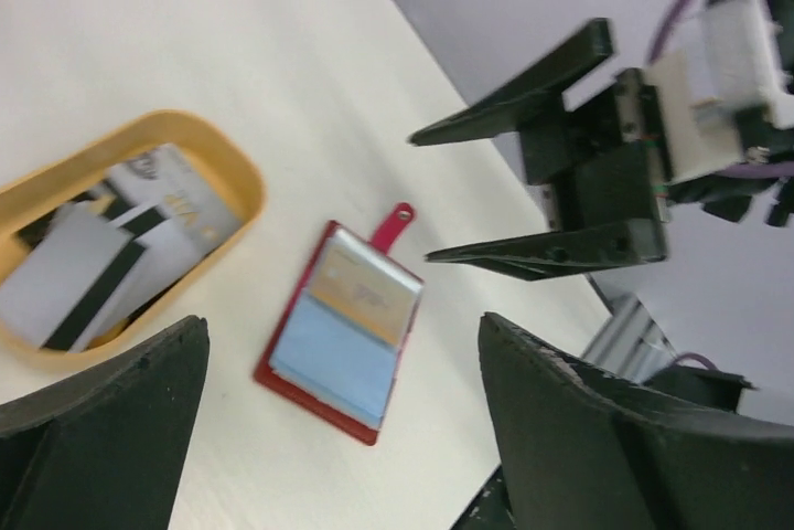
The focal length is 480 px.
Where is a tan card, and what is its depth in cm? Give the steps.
Pixel: (355, 286)
Opposite edges: (322, 259), (411, 316)
Apparent span = sqrt((411 - 322)^2 + (316 - 259)^2) = 106 px
Actual span ≈ 8.9 cm
Depth = focal length * actual span / apparent span = 480 * 8.9 / 106 = 40.3 cm
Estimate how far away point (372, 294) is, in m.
0.39
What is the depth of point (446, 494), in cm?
36.2
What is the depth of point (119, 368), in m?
0.10
